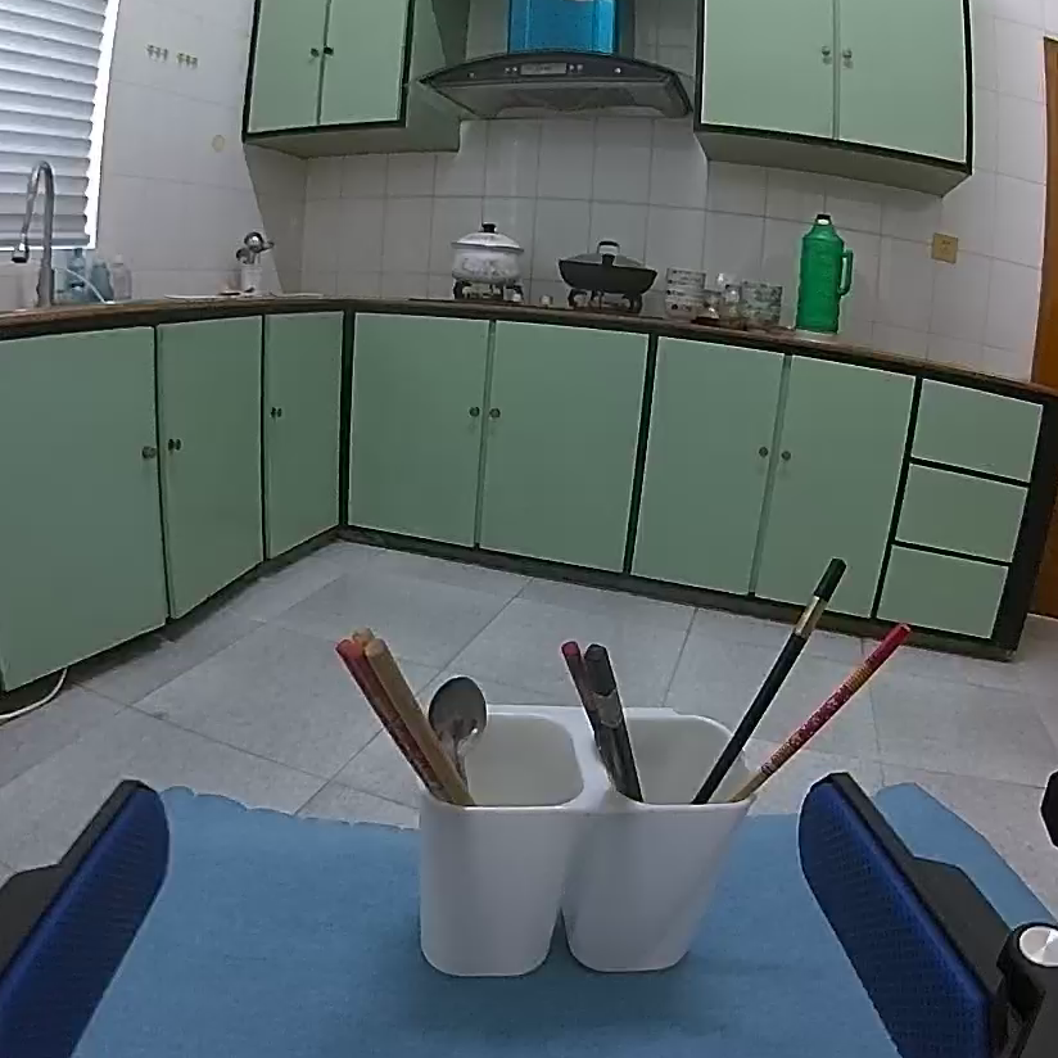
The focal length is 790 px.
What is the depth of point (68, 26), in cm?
160.6
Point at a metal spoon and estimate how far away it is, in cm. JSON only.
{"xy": [457, 711], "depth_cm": 36.0}
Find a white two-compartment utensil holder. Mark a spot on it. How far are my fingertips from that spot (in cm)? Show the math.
Where the fingertips would meet: at (482, 760), depth ≈ 13.1 cm
White two-compartment utensil holder: at (493, 862), depth ≈ 31.9 cm
Ahead = object depth - fingertip depth = 31.9 - 13.1 = 18.8 cm
Right of the fingertips ≈ 0.5 cm
Down from the fingertips ≈ 9.6 cm
Straight-line distance = √(ahead² + right² + down²) = √(18.8² + 0.5² + 9.6²) = 21.1 cm
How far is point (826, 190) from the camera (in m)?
2.205
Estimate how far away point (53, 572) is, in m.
1.437
